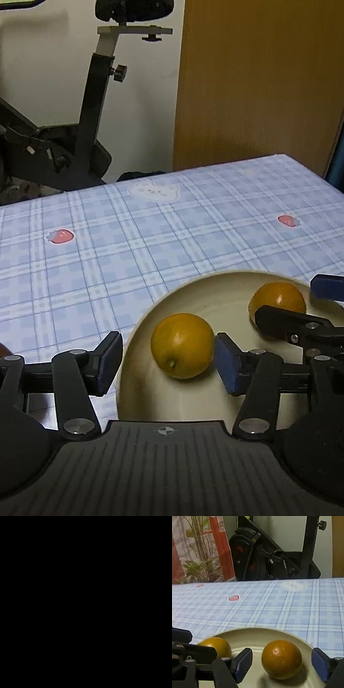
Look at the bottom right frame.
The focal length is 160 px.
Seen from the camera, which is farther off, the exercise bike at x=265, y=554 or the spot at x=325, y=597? Looks like the exercise bike at x=265, y=554.
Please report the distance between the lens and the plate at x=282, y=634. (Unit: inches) 7.8 in, roughly.
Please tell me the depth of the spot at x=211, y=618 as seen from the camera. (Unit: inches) The spot at x=211, y=618 sits about 12.4 in away.
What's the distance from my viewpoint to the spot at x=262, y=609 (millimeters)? It's 309 mm away.
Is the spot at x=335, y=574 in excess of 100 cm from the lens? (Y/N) N
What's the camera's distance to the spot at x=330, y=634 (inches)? I'd estimate 8.5 in.
